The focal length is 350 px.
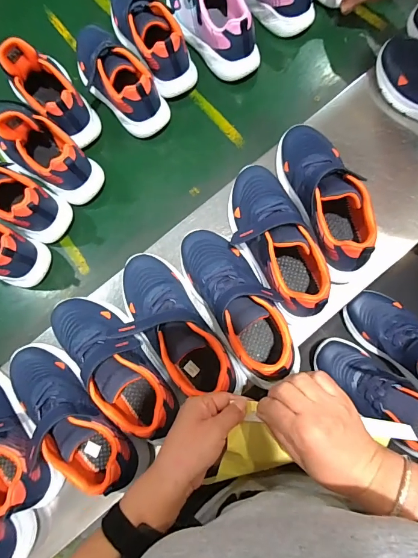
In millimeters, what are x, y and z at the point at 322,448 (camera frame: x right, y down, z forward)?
(99, 148, 306)

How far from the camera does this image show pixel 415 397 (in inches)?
21.23

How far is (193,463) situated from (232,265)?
26.0cm

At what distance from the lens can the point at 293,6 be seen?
2.043ft

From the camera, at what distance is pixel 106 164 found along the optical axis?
0.67m

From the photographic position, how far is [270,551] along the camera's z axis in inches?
8.74

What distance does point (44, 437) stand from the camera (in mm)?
433

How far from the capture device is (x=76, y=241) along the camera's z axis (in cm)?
61.6

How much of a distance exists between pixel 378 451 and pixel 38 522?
469 mm

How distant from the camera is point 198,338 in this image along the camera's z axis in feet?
1.50

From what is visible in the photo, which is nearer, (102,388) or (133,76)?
(102,388)

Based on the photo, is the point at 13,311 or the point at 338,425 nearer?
the point at 338,425

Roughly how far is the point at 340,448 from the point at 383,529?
3.25 inches

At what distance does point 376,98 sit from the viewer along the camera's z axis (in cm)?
61.0

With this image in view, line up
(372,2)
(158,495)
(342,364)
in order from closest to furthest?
(158,495)
(342,364)
(372,2)

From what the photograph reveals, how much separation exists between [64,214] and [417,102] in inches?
24.04

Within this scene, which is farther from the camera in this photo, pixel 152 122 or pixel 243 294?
pixel 152 122

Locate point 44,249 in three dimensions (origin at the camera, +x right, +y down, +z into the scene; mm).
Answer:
(-285, -52, 609)

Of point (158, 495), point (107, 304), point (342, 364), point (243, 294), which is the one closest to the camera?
point (158, 495)

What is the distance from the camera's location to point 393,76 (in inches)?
22.15

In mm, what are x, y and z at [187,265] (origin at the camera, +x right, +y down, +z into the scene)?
(-32, -20, 513)

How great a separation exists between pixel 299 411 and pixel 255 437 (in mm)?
87

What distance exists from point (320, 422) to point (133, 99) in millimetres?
535
